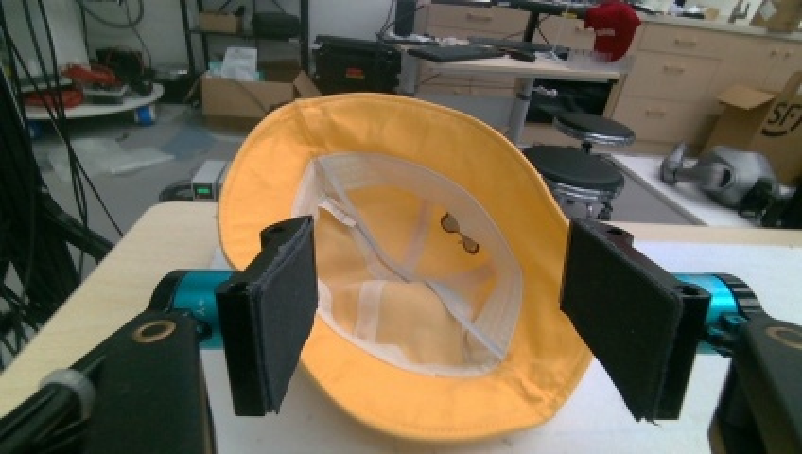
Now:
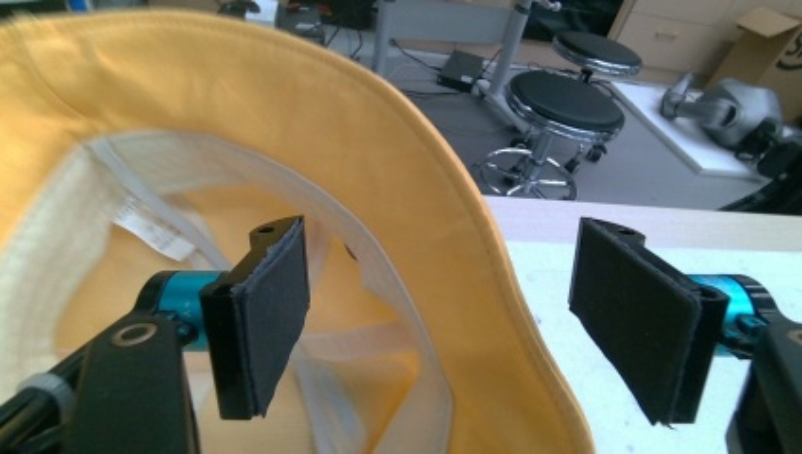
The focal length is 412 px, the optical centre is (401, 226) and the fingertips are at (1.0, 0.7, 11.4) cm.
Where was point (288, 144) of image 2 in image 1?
[422, 153]
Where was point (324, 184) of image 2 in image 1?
[442, 173]
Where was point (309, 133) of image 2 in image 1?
[434, 147]
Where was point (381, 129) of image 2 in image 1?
[474, 142]
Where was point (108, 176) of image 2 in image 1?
[323, 177]
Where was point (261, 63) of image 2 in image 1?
[408, 114]
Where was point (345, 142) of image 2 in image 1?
[455, 150]
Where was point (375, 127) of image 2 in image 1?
[471, 142]
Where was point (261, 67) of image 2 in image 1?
[408, 116]
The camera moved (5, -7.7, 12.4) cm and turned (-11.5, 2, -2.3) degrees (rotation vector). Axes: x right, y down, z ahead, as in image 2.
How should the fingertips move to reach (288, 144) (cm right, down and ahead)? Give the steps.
Same point in image 1: (422, 153)
Lens distortion: small
Corrected for the turn = (422, 153) rotated by (11.5, -2, 2.3) degrees = (413, 64)
Parallax in x = 413 - 288 = 125 px
Pixels from centre = 413 - 401 = 12 px
Depth = (focal length × move right - pixels from centre × move ahead) / parallax = (412 × 5 - 12 × 12.4) / 125 = (2060 - 148.8) / 125 = 1911.2 / 125 = 15.3 cm
Right of the camera = (x - centre x) × depth / focal length = (288 - 401) × 15.3 / 412 = -4.2 cm
Down from the camera = (y - centre y) × depth / focal length = (144 - 226) × 15.3 / 412 = -3.0 cm
From the fingertips = (right, down, depth) - fingertips = (-4.2, -3.0, 15.3) - (1.0, 0.7, 11.4) = (-5.2, -3.7, 3.9) cm
Would closing now pinch that exact spot? no
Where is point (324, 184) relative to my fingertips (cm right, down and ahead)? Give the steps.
Same point in image 1: (442, 173)
Lens distortion: small
Corrected for the turn = (442, 173) rotated by (11.5, -2, 2.3) degrees = (433, 87)
Parallax in x = 433 - 324 = 109 px
Pixels from centre = 433 - 401 = 32 px
Depth = (focal length × move right - pixels from centre × move ahead) / parallax = (412 × 5 - 32 × 12.4) / 109 = (2060 - 396.8) / 109 = 1663.2 / 109 = 15.3 cm
Right of the camera = (x - centre x) × depth / focal length = (324 - 401) × 15.3 / 412 = -2.9 cm
Down from the camera = (y - centre y) × depth / focal length = (184 - 226) × 15.3 / 412 = -1.6 cm
From the fingertips = (right, down, depth) - fingertips = (-2.9, -1.6, 15.3) - (1.0, 0.7, 11.4) = (-3.9, -2.3, 3.9) cm
Would closing now pinch that exact spot? no
